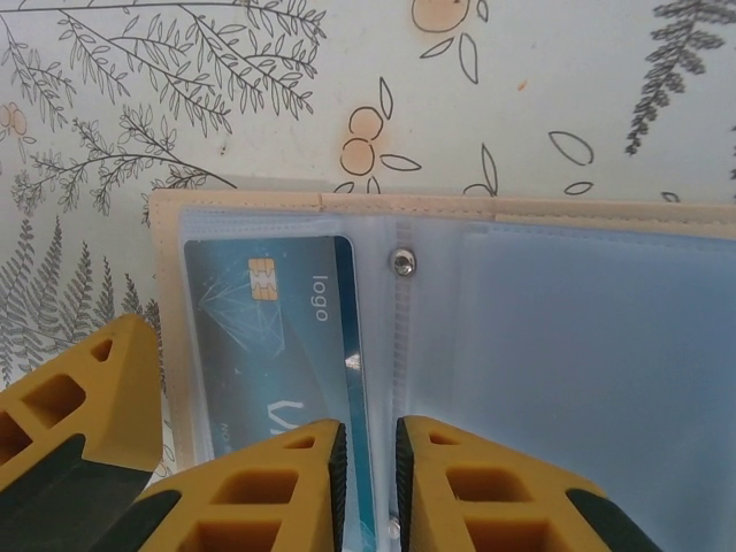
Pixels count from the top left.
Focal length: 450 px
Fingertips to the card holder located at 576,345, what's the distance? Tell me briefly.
That's about 46 mm.
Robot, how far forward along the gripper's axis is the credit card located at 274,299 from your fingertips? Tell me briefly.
Close to 40 mm.
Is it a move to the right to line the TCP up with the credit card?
no
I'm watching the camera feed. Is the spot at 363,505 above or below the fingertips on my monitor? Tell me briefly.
In the image, the spot at 363,505 is below the fingertips.
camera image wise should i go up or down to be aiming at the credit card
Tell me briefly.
Up in the wrist-cam view.
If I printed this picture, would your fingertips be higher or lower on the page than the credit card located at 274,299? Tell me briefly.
The fingertips are lower in the picture.
